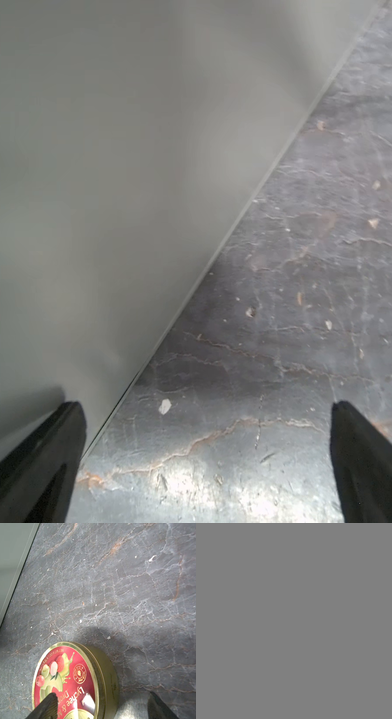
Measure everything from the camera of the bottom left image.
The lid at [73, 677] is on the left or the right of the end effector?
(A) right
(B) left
B

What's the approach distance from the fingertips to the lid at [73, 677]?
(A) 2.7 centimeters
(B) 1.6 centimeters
A

